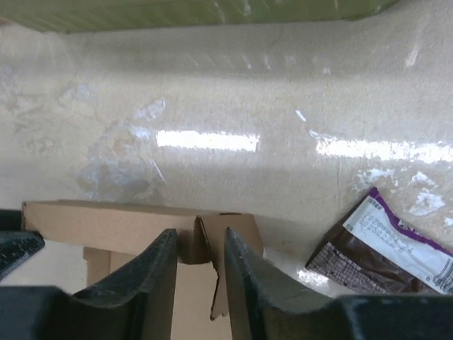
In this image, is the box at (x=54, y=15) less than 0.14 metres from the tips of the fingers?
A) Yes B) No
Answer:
B
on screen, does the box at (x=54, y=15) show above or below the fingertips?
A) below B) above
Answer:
B
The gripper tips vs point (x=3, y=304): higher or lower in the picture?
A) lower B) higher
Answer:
B
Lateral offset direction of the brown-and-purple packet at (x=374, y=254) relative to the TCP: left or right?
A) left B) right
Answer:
B
